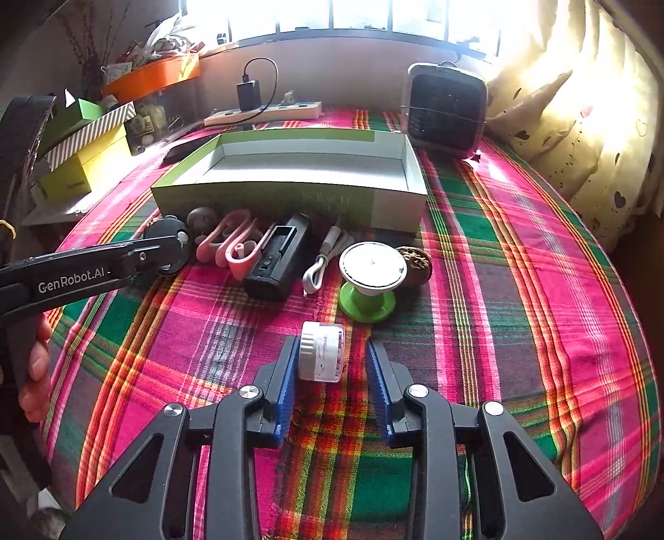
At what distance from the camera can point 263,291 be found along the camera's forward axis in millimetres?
141

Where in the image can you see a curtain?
(581, 124)

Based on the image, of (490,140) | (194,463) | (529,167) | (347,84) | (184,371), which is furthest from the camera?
(347,84)

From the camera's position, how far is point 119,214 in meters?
0.235

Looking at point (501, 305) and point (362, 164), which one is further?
point (362, 164)

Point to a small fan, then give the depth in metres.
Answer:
[446,108], 0.254 metres

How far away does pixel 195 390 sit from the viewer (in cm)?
11.2

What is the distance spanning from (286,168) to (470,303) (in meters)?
0.229

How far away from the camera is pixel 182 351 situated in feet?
0.415

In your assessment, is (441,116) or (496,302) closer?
(496,302)

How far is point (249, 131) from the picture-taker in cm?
27.6

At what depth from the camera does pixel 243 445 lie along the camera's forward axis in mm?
54

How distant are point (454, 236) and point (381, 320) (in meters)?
0.105

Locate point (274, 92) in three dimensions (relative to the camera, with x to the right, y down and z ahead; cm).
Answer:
(-14.8, -49.1, 53.1)

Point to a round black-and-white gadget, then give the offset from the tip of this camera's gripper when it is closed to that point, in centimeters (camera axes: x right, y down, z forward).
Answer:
(172,227), offset (-12.2, -7.6, 3.7)

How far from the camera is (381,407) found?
77 millimetres

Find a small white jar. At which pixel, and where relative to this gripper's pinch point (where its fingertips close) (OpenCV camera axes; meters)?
[321,352], offset (-0.005, -0.005, -0.024)

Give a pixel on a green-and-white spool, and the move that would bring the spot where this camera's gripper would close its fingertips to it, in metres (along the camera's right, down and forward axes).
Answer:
[369, 274], offset (0.018, -0.039, -0.007)

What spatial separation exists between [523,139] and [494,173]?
31.9 cm

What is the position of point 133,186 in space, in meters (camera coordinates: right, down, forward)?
(-0.300, -0.140, 0.285)

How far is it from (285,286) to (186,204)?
13.9cm

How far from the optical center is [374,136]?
26.2 cm
